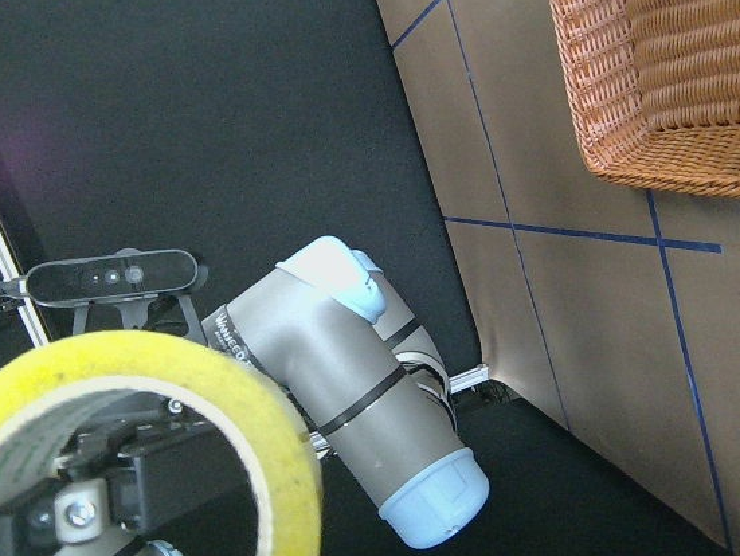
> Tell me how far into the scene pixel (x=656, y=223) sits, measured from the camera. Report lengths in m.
~0.673 m
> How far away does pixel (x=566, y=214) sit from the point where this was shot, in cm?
~86.6 cm
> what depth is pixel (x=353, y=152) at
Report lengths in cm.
~143.3 cm
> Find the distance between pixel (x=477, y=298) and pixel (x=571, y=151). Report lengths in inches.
~25.8 in
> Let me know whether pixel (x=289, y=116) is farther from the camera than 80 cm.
yes
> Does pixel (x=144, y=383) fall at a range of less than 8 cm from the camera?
no
